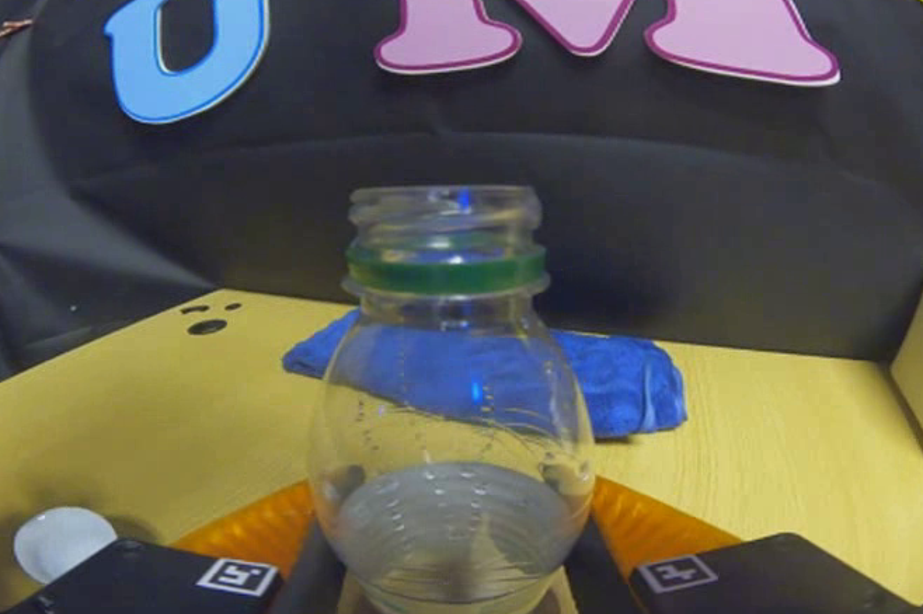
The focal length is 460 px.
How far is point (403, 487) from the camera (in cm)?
8.7
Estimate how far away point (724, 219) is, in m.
0.353
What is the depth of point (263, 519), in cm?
10.8
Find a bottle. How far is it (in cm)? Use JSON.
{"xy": [452, 428], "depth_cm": 8.5}
